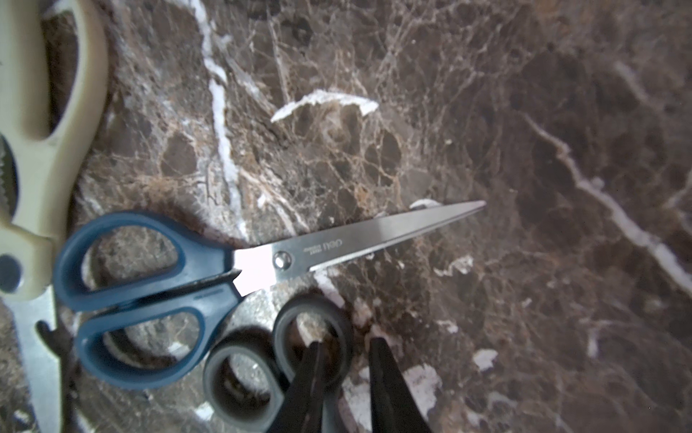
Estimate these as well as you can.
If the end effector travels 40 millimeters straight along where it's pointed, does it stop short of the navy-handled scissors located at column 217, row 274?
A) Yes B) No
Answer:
B
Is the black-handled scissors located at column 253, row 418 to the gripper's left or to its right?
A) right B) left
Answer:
B
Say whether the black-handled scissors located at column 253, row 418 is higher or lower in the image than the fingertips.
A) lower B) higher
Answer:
A
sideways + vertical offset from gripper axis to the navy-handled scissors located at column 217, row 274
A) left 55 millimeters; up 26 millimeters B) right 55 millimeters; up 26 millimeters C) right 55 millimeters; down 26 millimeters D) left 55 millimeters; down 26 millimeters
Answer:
A
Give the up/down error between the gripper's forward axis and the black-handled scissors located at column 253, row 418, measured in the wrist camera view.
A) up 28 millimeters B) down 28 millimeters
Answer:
B
